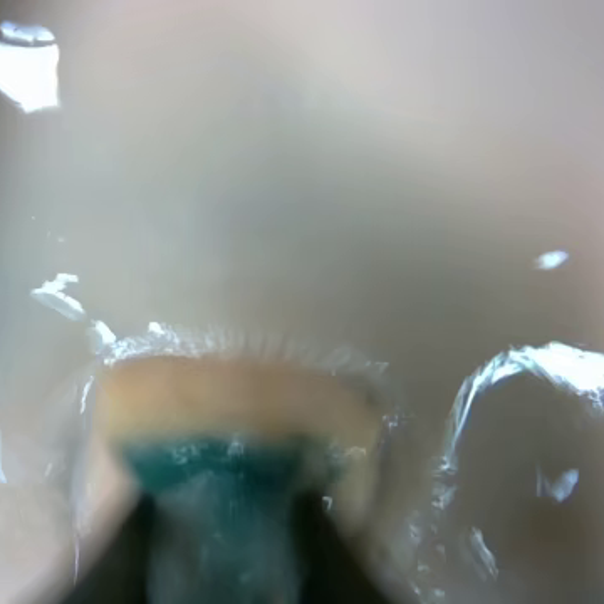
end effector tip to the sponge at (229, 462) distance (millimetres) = 6
